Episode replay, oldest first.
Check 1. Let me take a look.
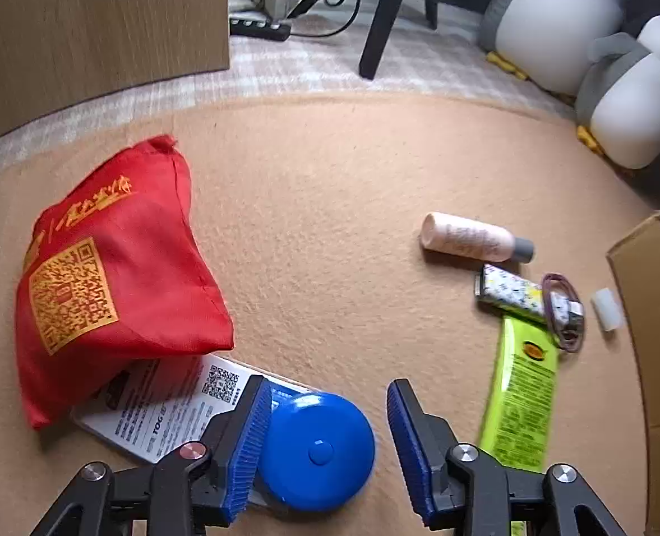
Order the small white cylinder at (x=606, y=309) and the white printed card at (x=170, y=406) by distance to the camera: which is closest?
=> The white printed card.
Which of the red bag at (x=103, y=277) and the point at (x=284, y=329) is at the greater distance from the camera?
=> The point at (x=284, y=329).
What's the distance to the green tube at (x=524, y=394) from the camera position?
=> Around 14.8 centimetres.
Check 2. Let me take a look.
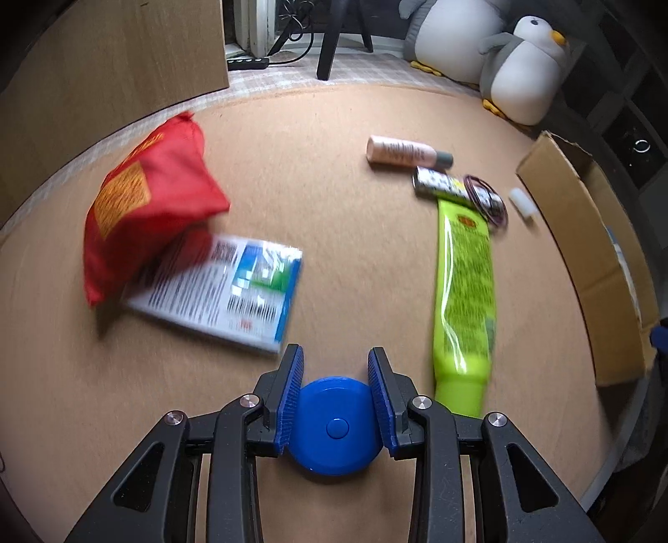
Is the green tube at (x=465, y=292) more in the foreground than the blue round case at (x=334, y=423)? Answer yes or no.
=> No.
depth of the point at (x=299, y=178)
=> Around 16.9 centimetres.
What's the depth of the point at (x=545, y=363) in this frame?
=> Around 14.1 centimetres.
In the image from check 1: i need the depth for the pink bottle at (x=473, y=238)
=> Around 17.6 centimetres.
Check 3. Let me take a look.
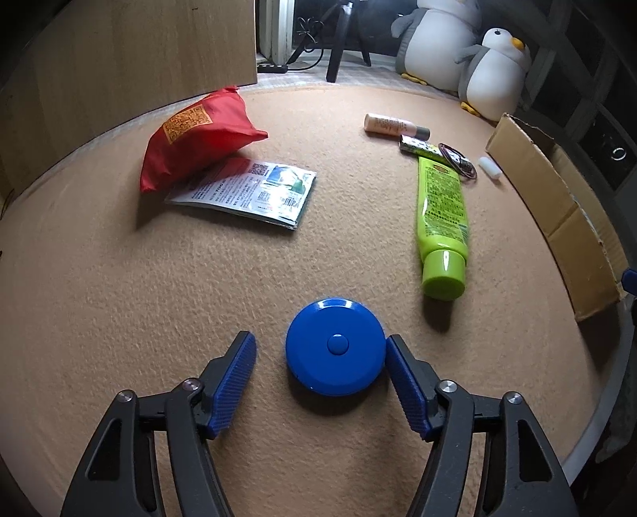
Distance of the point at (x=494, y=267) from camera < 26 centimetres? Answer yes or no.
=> Yes.
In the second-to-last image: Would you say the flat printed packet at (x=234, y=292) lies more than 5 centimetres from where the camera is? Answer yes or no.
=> Yes.
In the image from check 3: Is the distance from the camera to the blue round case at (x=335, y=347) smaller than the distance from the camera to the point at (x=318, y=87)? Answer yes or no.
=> Yes.
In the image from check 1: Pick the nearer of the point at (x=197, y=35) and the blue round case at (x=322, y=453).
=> The blue round case at (x=322, y=453).
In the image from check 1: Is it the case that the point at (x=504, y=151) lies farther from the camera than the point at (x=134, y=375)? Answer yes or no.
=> Yes.
